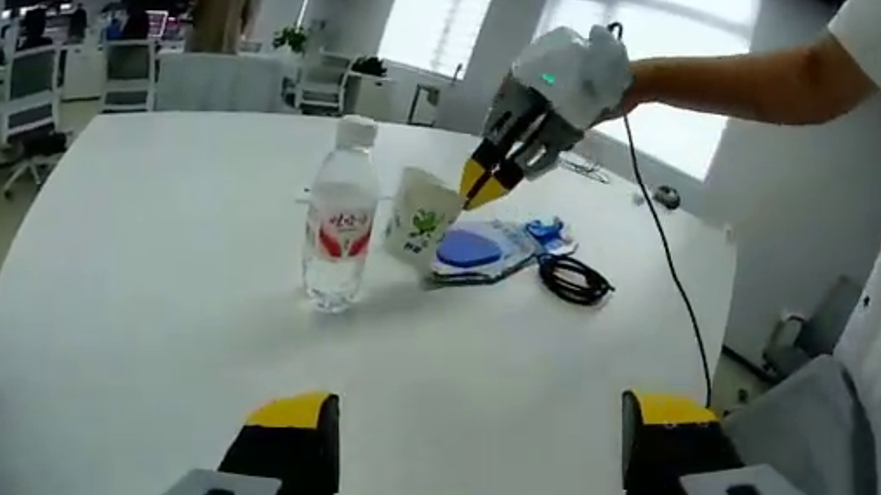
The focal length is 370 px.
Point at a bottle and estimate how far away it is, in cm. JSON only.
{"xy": [344, 186], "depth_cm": 27.2}
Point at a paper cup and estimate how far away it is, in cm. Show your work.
Location: (426, 205)
Opposite edges: (396, 257), (438, 179)
Size in pixels = sqrt((438 - 396)**2 + (257 - 179)**2) = 89 px
True size ~ 8.6 cm
Depth = focal length * true size / size in pixels = 370 * 8.6 / 89 = 35.8 cm
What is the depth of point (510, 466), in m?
0.230
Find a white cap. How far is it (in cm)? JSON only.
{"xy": [357, 131], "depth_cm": 26.3}
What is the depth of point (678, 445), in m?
0.070
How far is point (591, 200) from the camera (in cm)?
113.3
